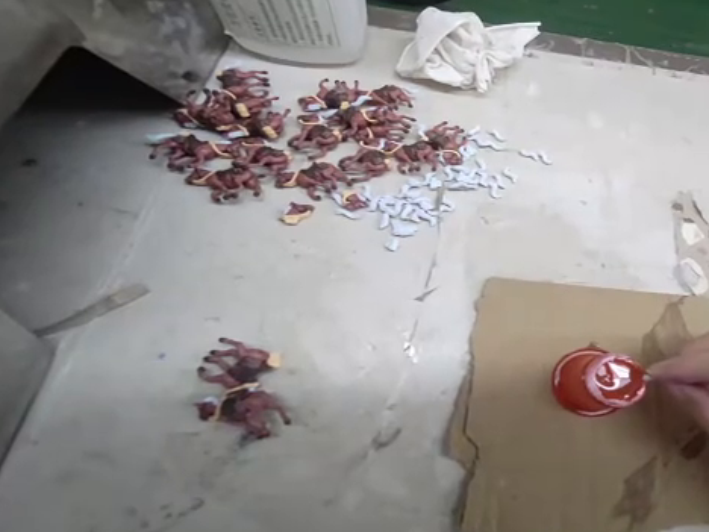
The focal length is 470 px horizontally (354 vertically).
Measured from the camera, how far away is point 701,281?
0.220 metres

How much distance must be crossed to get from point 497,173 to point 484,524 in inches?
8.44

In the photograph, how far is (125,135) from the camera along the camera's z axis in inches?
11.23

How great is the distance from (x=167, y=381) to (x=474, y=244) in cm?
14.8

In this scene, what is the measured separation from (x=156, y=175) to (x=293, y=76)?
0.335 ft

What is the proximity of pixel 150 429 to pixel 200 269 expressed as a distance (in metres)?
0.084

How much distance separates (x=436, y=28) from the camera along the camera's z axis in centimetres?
25.4

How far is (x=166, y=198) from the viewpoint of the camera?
270 millimetres

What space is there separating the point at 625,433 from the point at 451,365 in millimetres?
90

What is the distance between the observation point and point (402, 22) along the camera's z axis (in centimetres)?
29.7

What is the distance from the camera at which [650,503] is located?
0.605 ft

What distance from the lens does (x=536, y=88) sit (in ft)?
0.908

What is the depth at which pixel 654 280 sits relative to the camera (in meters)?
0.223

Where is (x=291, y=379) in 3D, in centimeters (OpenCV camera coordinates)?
(-2.2, 6.2, 23.1)

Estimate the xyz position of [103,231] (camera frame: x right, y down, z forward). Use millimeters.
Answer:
(-104, -23, 268)

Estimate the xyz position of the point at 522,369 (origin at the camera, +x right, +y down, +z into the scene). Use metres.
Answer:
(0.076, 0.064, 0.213)

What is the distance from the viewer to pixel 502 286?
23.4 centimetres
